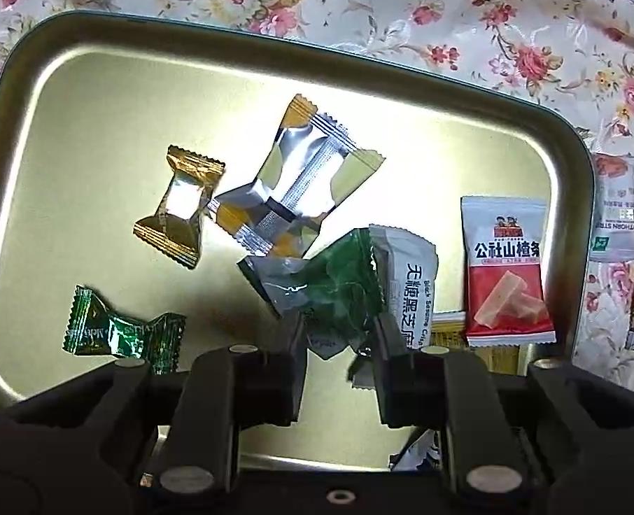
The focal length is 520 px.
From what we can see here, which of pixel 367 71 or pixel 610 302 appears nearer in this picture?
pixel 367 71

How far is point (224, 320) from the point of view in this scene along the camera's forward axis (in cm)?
24.5

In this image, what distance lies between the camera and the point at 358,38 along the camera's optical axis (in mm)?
249

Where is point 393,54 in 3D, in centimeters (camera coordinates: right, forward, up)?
(3.9, 25.3, 10.4)

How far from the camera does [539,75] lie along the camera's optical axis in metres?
0.258

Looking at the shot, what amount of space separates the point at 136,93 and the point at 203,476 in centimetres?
22.0

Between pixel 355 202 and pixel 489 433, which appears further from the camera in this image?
pixel 355 202

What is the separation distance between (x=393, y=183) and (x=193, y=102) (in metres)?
0.106

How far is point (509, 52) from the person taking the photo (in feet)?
0.839

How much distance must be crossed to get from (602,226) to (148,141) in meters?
0.241

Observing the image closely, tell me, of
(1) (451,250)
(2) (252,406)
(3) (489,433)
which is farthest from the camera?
(1) (451,250)

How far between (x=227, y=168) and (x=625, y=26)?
242 millimetres

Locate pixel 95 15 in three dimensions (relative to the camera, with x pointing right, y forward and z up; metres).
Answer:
(-0.110, 0.218, 0.114)

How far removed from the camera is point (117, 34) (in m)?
0.233

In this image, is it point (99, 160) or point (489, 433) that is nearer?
point (489, 433)

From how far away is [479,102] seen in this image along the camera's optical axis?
241mm

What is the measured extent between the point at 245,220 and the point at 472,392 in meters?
0.173

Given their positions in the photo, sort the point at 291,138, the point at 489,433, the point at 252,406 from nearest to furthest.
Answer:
the point at 489,433 → the point at 252,406 → the point at 291,138

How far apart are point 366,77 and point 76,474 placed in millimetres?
222

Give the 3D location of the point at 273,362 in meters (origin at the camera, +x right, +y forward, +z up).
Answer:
(-0.009, 0.107, -0.022)

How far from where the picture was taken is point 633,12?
244 mm

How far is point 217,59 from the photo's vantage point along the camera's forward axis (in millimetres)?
241

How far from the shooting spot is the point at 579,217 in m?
0.240
